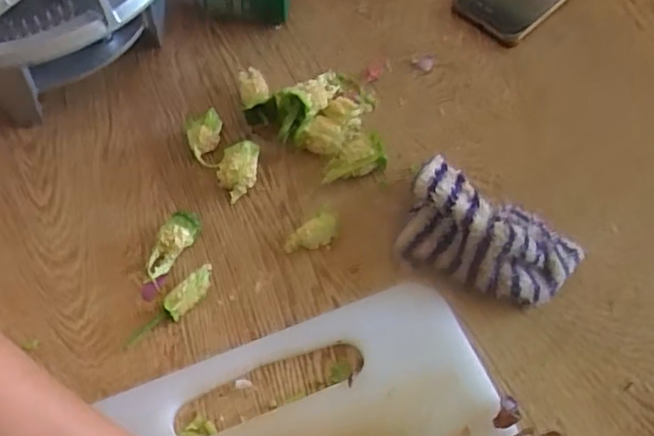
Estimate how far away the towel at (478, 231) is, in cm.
50.6
